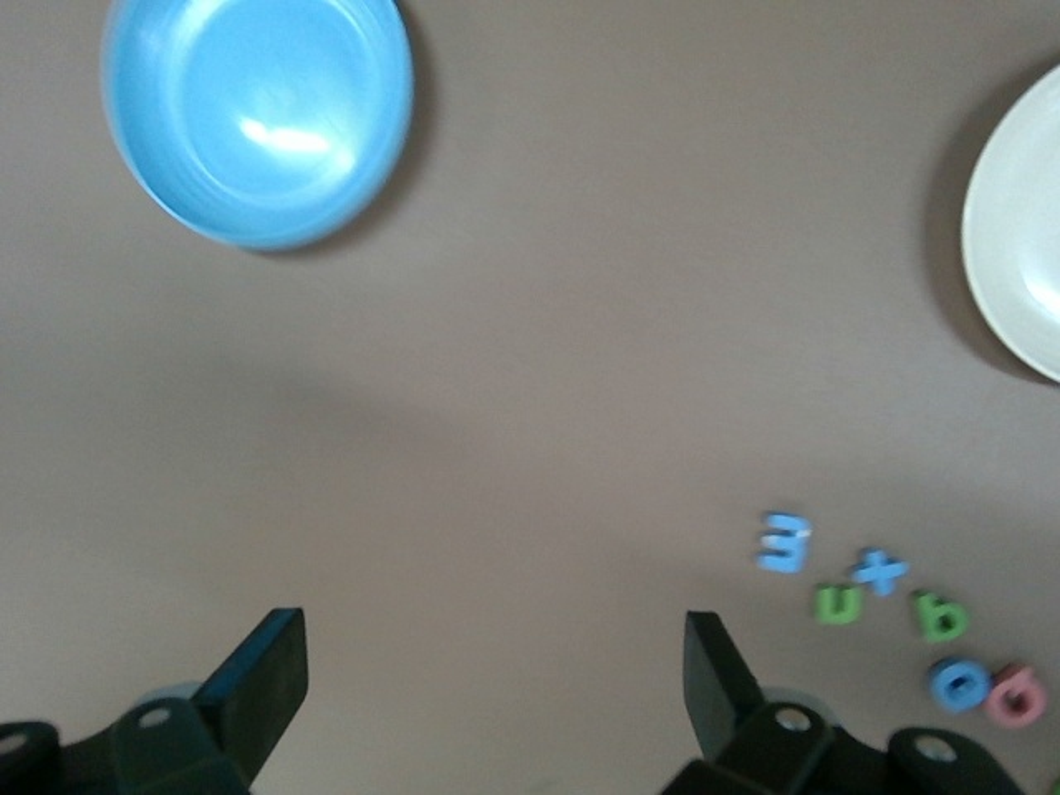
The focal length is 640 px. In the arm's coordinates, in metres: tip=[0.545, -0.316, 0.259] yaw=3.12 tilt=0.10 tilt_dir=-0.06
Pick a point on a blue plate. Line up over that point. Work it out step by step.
Blue plate: pixel (259, 115)
Where the gripper would land: (559, 464)
Gap right in the image ≈ -0.192 m
Gap up in the image ≈ 0.231 m
Image right, in the arm's axes = (cos(yaw), sin(yaw)) = (cos(3.12), sin(3.12)) = (-1.000, 0.022)
Image up, in the arm's axes = (-sin(yaw), cos(yaw)) = (-0.022, -1.000)
Move = gap right × image right + gap up × image up = -0.192 × (-1.000, 0.022) + 0.231 × (-0.022, -1.000) = (0.187, -0.235) m
New position = tip + move = (0.545, -0.316) + (0.187, -0.235) = (0.732, -0.551) m
Length of the move = √(0.187² + (-0.235)²) = 0.300 m
Already lined up (within 0.02 m)? 0.300 ≥ 0.02, so no
